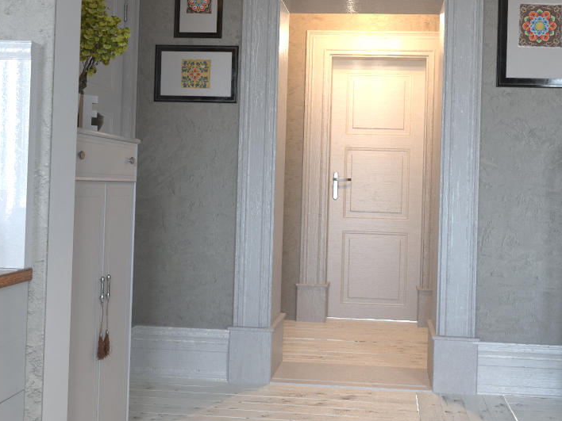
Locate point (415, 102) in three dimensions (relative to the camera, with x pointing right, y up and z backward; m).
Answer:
(1.13, 0.91, -5.81)

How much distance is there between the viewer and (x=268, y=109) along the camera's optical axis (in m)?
3.99

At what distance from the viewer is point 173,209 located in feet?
13.5

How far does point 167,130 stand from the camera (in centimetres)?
409

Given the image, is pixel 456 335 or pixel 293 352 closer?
pixel 456 335

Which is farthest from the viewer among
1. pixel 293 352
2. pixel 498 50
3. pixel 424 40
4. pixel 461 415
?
pixel 424 40

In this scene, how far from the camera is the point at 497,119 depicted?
3815 mm

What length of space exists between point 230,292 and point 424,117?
258cm

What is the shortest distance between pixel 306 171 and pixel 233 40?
194 centimetres

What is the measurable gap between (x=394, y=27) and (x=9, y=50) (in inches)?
161

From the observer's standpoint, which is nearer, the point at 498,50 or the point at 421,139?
the point at 498,50

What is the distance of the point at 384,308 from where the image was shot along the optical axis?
591cm

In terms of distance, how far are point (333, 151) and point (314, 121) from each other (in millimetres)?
326

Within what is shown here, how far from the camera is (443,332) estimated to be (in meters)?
3.89

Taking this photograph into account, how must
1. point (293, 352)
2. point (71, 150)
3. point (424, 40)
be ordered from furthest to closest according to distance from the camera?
point (424, 40) > point (293, 352) > point (71, 150)

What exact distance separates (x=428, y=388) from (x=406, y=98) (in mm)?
2735

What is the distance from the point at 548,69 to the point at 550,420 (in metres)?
1.84

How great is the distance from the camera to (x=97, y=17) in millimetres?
2721

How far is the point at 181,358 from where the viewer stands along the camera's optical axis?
4.11m

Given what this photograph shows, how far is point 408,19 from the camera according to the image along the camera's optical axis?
5629mm

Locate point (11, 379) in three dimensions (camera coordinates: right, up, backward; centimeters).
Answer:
(-76, -48, -207)

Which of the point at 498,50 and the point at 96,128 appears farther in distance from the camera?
the point at 498,50

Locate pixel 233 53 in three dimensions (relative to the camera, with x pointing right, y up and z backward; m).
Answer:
(-0.27, 0.90, -4.01)
